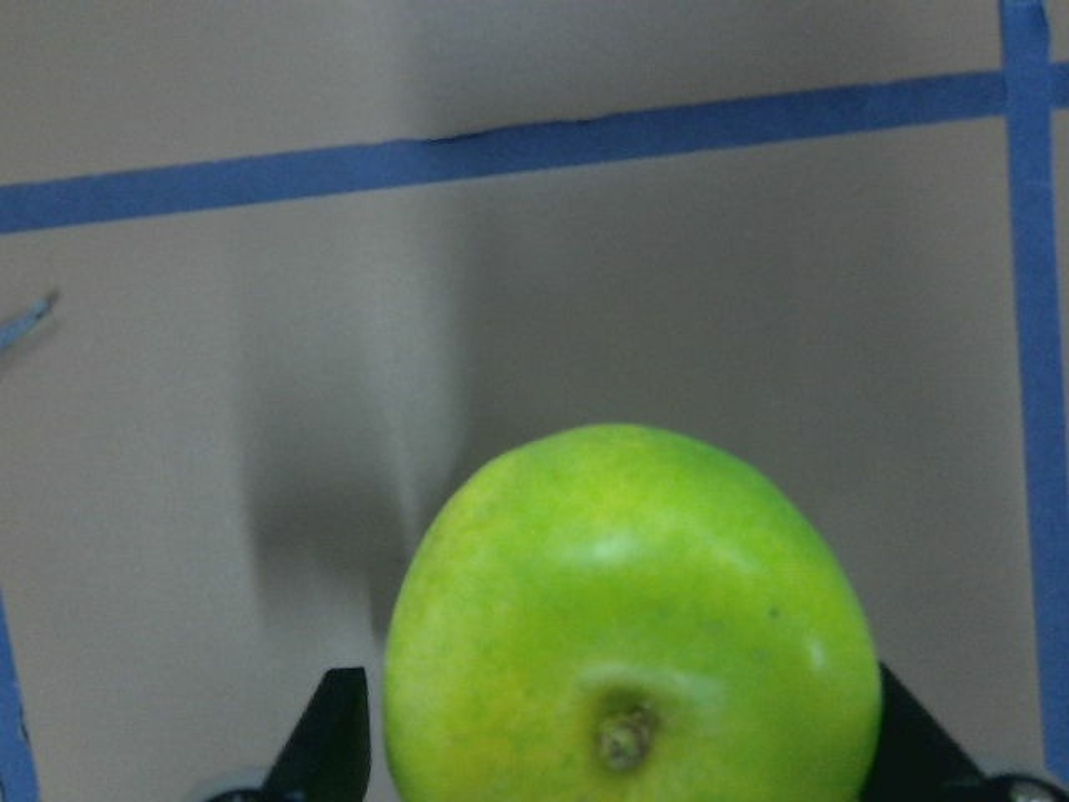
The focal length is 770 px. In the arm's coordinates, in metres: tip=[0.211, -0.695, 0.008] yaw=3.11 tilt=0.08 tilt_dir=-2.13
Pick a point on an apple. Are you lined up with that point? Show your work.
Apple: pixel (630, 629)
Going straight down, the gripper lands at: (599, 682)
Gap right in the image: about 0.001 m
Gap up in the image: about 0.024 m
Image right, in the arm's axes = (cos(yaw), sin(yaw)) = (cos(3.11), sin(3.11)) = (-1.000, 0.032)
Image up, in the arm's axes = (-sin(yaw), cos(yaw)) = (-0.032, -1.000)
Move = gap right * image right + gap up * image up = 0.001 * (-1.000, 0.032) + 0.024 * (-0.032, -1.000) = (-0.002, -0.024) m
New position = tip + move = (0.211, -0.695) + (-0.002, -0.024) = (0.209, -0.719) m
Length of the move = sqrt((-0.002)^2 + (-0.024)^2) = 0.024 m
Lined up (within 0.02 m)? 0.024 >= 0.02, so no
